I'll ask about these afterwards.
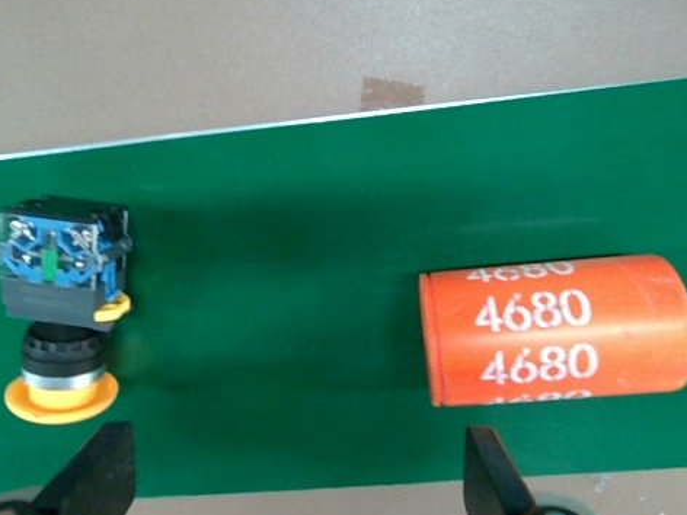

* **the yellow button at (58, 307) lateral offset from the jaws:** 88 millimetres to the left
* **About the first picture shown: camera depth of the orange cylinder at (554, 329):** 176 millimetres
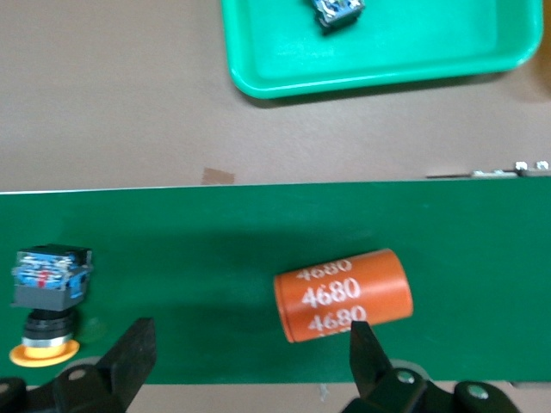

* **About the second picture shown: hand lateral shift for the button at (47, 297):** 143 millimetres to the left
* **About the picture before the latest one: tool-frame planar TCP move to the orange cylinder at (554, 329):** 78 millimetres to the right and 29 millimetres up
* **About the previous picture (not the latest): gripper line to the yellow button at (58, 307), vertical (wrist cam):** 31 millimetres up
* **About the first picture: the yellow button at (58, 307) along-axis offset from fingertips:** 38 millimetres
